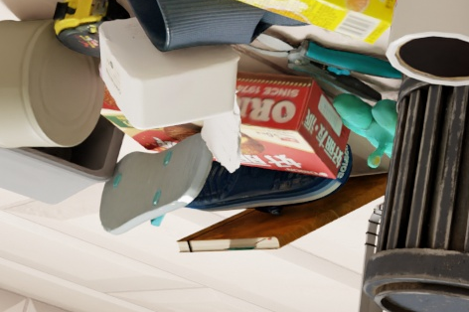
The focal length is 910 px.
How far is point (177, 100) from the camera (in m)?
0.740
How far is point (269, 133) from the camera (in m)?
0.897
